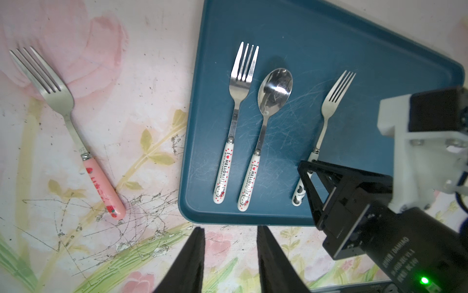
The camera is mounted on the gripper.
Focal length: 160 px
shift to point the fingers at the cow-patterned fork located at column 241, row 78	Right by 11 mm, up by 66 mm.
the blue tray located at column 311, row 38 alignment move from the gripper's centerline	Right by 88 mm, up by 103 mm.
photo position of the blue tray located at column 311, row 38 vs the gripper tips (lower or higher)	Higher.
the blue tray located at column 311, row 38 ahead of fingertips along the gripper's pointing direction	149 mm.
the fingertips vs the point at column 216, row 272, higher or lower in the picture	Higher.
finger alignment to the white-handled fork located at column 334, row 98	Right by 129 mm, up by 42 mm.
